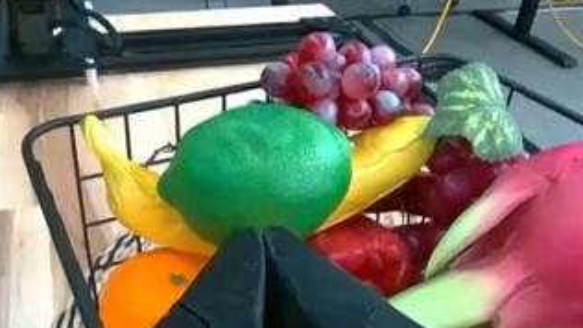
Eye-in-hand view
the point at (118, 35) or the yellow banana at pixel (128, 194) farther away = point at (118, 35)
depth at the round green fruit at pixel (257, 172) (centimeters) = 24.3
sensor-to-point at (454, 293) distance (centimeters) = 23.5
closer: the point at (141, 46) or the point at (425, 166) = point at (425, 166)
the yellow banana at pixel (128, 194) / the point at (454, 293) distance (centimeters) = 14.6
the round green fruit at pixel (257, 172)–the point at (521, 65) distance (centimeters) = 288.8
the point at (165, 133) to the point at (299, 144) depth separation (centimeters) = 27.1
